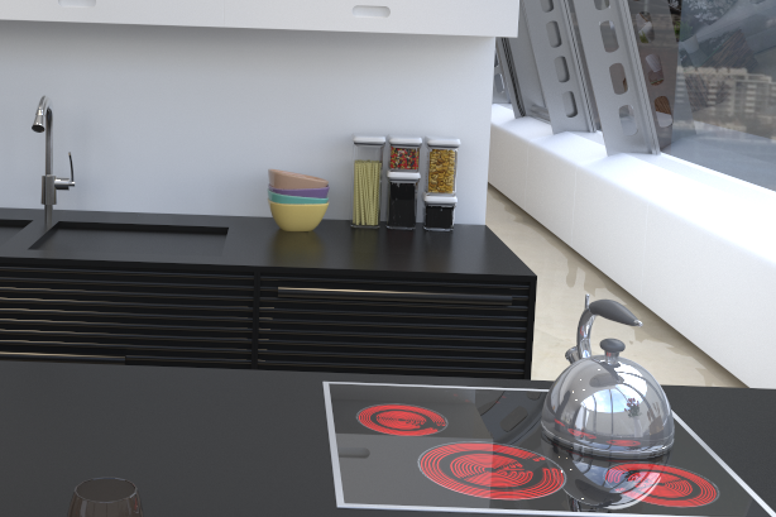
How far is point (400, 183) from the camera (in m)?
3.789
